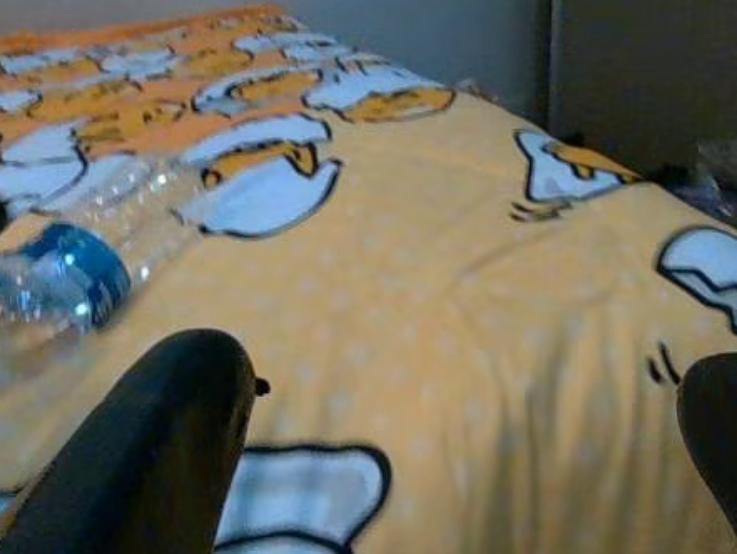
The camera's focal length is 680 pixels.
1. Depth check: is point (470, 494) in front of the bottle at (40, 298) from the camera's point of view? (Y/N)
Y
